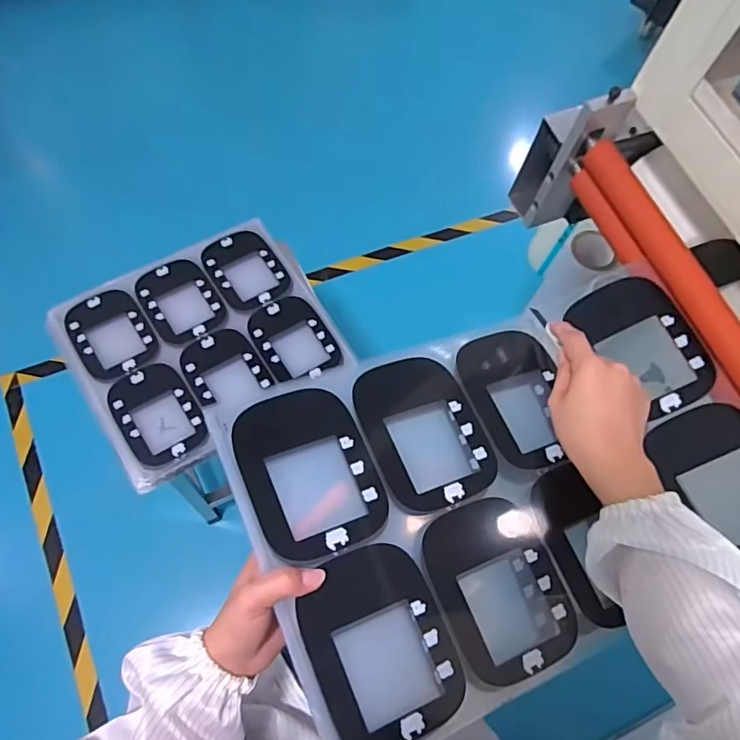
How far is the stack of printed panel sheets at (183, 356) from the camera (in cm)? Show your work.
Opposite edges: (90, 407), (306, 277)
Actual size ≈ 34.0 cm
Size in the image = √((306 − 90)² + (407 − 277)²) = 252 px
Focal length ≈ 530 px
Depth = focal length × actual size ÷ size in the image = 530 × 34.0 ÷ 252 = 71.5 cm
